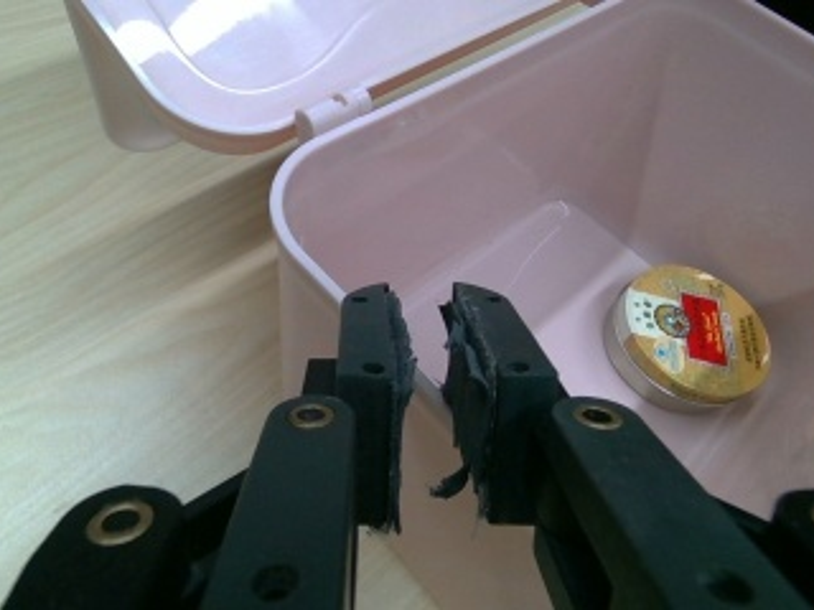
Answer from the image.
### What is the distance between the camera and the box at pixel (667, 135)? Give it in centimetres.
25.7 cm.

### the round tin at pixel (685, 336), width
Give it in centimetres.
6.6 cm.

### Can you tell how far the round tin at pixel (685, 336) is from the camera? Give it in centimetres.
24.9 cm.

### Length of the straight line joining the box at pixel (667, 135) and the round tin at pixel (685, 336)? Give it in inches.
3.7 in.

